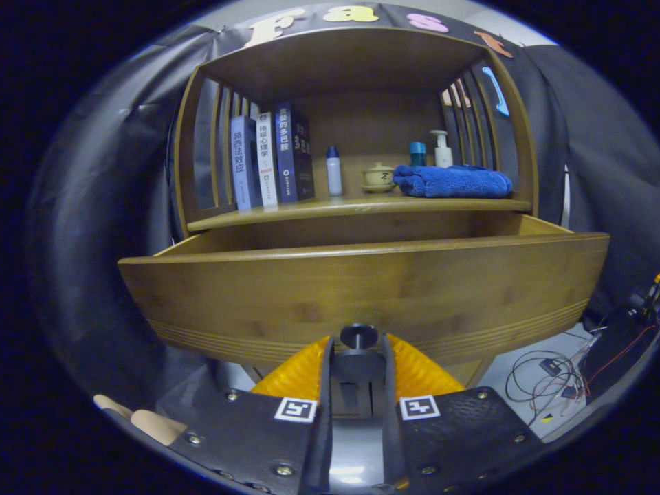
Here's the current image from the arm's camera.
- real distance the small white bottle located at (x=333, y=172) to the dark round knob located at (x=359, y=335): 0.476m
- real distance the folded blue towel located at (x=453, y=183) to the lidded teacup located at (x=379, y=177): 0.231m
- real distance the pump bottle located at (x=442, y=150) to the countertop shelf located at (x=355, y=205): 0.394m
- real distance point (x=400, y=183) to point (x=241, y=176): 0.344m
